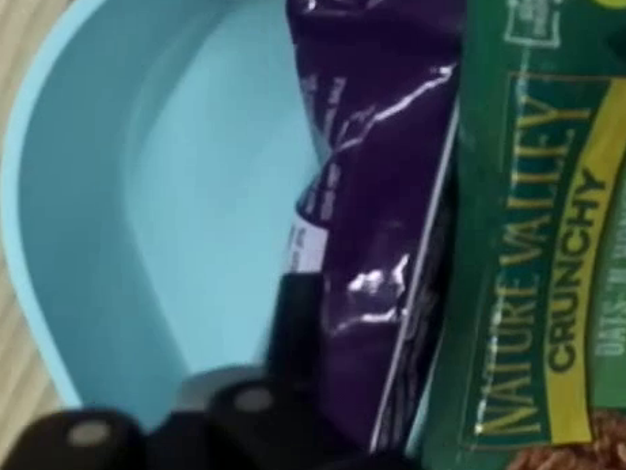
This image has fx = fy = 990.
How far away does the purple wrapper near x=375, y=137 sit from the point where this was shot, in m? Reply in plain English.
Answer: Along the camera's viewing axis, the purple wrapper near x=375, y=137 is 0.174 metres out.
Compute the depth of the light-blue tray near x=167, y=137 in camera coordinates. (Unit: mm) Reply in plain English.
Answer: Along the camera's viewing axis, the light-blue tray near x=167, y=137 is 215 millimetres out.
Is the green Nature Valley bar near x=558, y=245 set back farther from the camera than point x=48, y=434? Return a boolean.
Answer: true
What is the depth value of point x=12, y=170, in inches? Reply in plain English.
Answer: Point x=12, y=170 is at a depth of 7.5 inches.
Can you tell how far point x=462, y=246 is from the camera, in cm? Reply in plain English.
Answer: The camera sees point x=462, y=246 at a depth of 17.4 centimetres.
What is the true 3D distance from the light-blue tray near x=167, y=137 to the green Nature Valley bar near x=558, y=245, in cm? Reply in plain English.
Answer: The distance of the light-blue tray near x=167, y=137 from the green Nature Valley bar near x=558, y=245 is about 9.1 centimetres.
